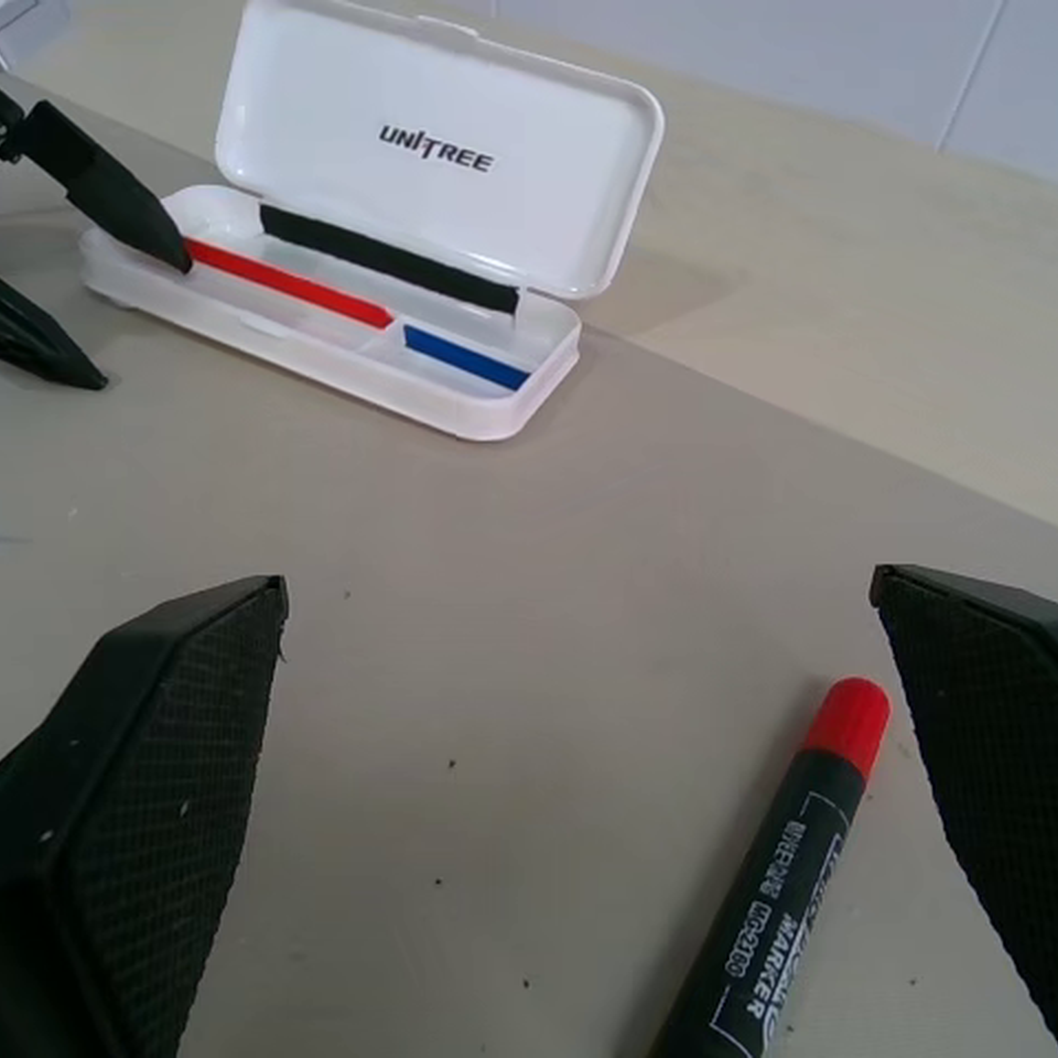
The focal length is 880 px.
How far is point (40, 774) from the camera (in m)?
0.062
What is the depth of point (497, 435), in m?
0.318
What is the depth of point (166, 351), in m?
0.346
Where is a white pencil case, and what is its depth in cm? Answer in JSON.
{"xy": [419, 221], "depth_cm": 38.3}
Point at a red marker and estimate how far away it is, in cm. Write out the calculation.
Pixel: (774, 884)
Opposite edges: (744, 861), (821, 899)
Span in pixels = √((821 − 744)² + (899 − 861)²) = 86 px
Real span ≈ 1.8 cm
Depth = focal length × real span ÷ span in pixels = 880 × 1.8 ÷ 86 = 18.4 cm
